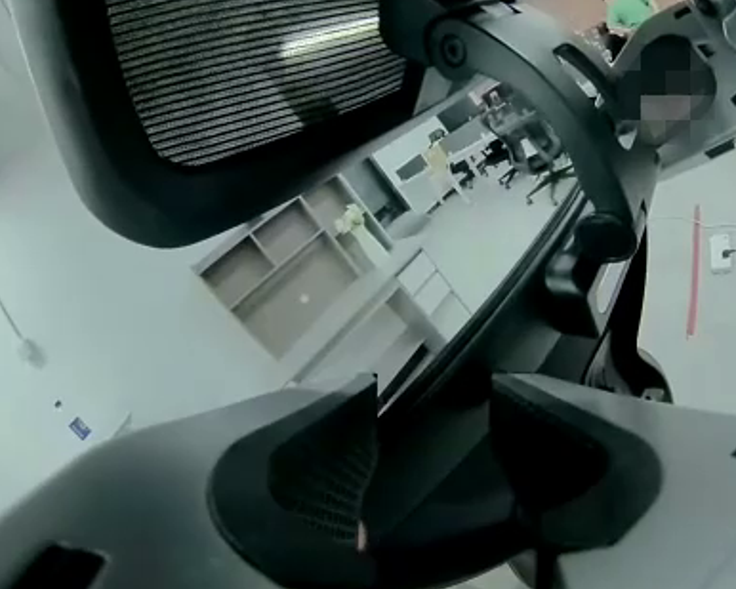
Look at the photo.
Question: The surface at x=416, y=138 is how far from the camera? No need to be exact. Say it as you would aloud.
Answer: Four hundred seventy centimetres

Question: What's the depth of the surface at x=443, y=197 in this frame? No need to be exact. Say it as you would aloud.
Answer: Four hundred ninety-three centimetres

Question: Depth estimate for the surface at x=210, y=254, please. No need to be exact. Say it as you would aloud.
Answer: One hundred thirty-seven centimetres

Question: Measured from the camera, is the surface at x=386, y=199 farther than the surface at x=237, y=290?
Answer: Yes

